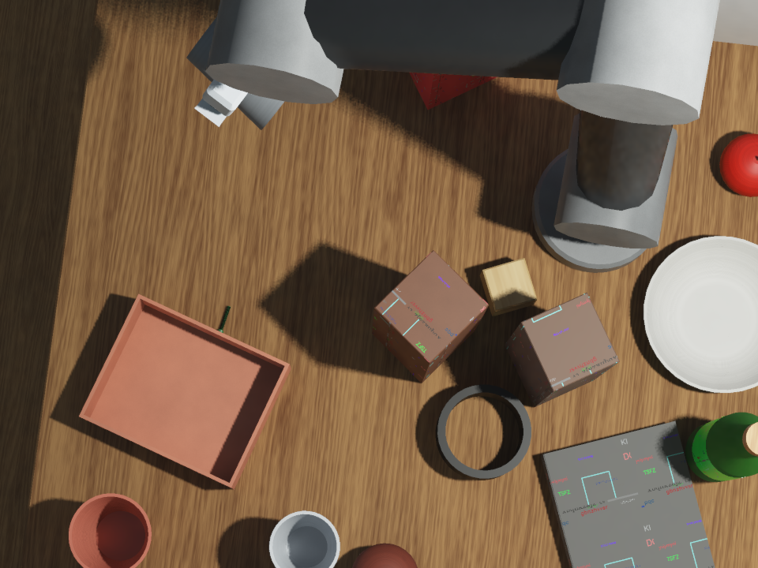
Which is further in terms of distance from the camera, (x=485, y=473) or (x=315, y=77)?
(x=485, y=473)

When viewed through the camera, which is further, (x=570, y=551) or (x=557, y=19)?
(x=570, y=551)

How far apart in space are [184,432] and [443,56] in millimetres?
703

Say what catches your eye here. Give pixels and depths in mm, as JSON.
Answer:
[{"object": "box", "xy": [427, 316], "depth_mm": 1776}]

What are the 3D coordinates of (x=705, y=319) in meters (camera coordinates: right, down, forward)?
(0.328, 0.036, 1.986)

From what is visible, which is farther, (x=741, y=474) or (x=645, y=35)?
(x=741, y=474)

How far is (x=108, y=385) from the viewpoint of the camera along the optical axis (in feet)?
6.46

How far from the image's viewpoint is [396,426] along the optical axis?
77.63 inches

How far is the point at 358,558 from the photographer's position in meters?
1.91

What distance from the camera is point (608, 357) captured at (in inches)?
70.37

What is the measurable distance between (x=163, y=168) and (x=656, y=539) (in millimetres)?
615

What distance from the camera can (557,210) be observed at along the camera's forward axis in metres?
1.84

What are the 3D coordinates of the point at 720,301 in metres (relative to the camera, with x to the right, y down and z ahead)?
(0.343, 0.018, 1.989)

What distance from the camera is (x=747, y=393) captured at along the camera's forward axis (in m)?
1.98

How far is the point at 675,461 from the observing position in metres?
1.94

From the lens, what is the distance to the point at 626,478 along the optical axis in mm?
1941

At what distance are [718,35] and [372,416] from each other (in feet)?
1.72

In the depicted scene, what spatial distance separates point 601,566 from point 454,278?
35.0cm
